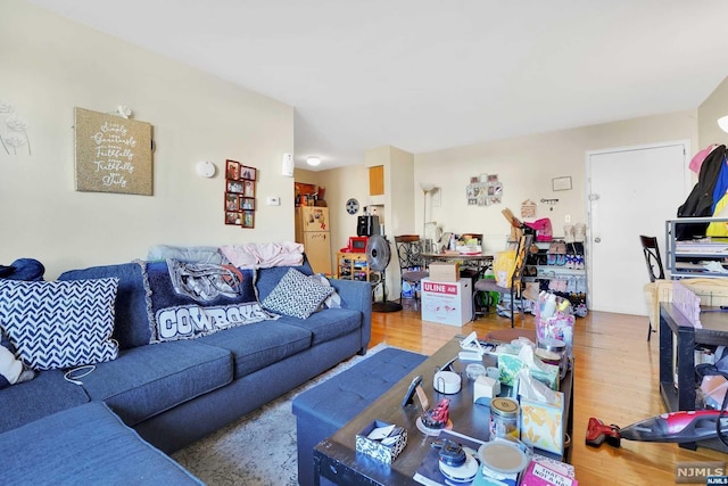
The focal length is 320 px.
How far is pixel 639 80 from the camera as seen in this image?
2846 millimetres

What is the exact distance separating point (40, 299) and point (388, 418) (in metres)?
1.66

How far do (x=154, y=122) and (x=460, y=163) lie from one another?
4.06m

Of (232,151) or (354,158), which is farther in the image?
(354,158)

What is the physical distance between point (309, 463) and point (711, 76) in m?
4.29

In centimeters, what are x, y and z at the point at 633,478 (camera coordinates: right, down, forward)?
(114, 100, 135)

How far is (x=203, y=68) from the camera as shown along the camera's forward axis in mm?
2564

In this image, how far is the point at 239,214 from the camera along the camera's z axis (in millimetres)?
2863

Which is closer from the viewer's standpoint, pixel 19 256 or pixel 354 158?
pixel 19 256

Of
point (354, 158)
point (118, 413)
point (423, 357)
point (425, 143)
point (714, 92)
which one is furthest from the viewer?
point (354, 158)

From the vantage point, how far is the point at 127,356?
161cm

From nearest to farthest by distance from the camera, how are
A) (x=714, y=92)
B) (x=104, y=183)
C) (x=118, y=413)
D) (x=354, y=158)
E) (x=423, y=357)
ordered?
(x=118, y=413) → (x=423, y=357) → (x=104, y=183) → (x=714, y=92) → (x=354, y=158)

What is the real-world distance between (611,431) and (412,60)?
2654 millimetres

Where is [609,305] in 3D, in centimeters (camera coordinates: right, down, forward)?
(310, 79, 402)

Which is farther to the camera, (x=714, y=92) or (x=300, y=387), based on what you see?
(x=714, y=92)

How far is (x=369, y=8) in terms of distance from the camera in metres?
1.89

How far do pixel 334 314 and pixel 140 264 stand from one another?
1.33m

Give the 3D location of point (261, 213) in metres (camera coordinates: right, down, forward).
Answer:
(-0.99, -0.28, 3.05)

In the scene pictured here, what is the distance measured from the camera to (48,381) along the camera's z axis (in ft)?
4.38

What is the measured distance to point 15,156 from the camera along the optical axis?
69.3 inches

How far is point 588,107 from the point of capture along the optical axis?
346 cm

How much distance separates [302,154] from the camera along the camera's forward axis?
5.31 metres

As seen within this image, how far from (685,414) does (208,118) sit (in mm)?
3445
